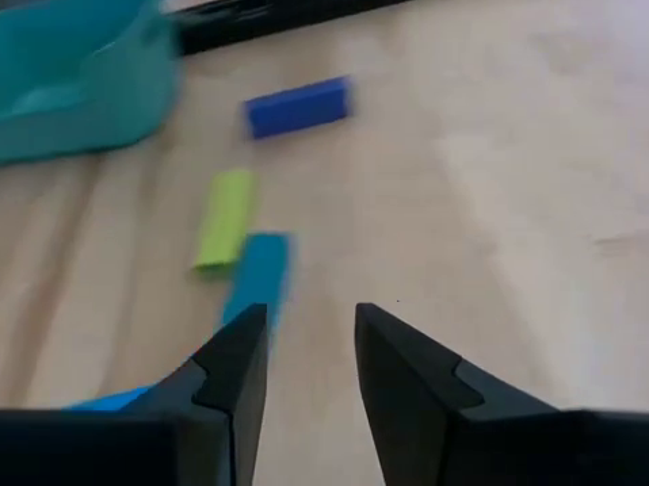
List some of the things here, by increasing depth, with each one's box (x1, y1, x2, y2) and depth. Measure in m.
- bright blue object: [221, 233, 291, 329]; 0.219 m
- lime green block: [195, 169, 255, 272]; 0.247 m
- bright blue object: [245, 77, 350, 139]; 0.302 m

